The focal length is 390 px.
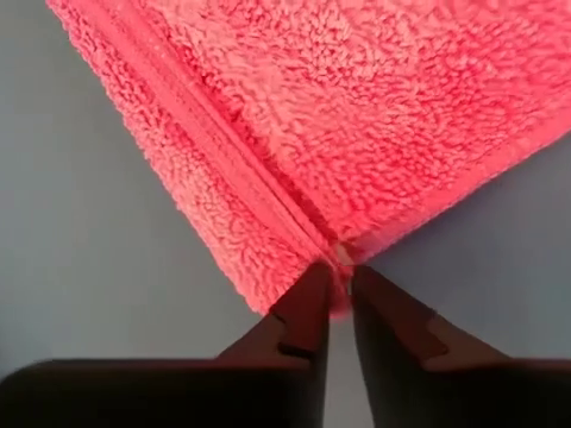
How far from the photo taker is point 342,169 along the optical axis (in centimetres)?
11.0

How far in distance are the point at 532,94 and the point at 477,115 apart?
1.3cm

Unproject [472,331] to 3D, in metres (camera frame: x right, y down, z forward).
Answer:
(0.051, 0.032, 0.101)

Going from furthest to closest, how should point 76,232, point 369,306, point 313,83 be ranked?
point 76,232, point 313,83, point 369,306

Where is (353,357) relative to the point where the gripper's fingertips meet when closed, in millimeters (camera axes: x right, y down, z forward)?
(5, 24, 7)

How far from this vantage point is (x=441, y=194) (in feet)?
0.332

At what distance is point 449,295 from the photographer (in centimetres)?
10.3

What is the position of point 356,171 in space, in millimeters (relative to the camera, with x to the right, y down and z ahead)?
(20, -12, 109)

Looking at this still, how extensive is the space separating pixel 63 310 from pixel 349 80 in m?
0.146

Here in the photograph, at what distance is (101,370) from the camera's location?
35 millimetres

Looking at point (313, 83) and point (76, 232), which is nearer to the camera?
point (313, 83)

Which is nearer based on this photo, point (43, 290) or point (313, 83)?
point (313, 83)

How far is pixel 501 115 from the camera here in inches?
3.68

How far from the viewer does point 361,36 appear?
0.338ft

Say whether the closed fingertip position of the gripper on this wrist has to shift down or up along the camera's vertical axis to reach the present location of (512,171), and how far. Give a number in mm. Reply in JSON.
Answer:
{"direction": "up", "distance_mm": 30}

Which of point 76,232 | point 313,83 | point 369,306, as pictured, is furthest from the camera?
point 76,232

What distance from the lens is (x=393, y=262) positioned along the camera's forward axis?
0.110 metres

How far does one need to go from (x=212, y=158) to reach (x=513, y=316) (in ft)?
0.319

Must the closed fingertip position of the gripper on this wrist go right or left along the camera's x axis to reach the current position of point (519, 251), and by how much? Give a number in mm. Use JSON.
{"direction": "right", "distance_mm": 44}

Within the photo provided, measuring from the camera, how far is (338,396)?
4.63 inches

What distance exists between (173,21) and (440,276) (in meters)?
0.112

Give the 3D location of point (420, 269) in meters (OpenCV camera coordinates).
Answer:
(0.038, 0.015, 0.106)

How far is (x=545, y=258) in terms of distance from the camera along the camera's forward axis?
93 millimetres

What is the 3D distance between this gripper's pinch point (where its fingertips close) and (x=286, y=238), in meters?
0.022

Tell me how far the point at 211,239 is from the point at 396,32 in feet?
0.270

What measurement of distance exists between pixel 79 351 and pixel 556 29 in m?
0.194

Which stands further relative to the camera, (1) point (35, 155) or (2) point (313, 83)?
(1) point (35, 155)
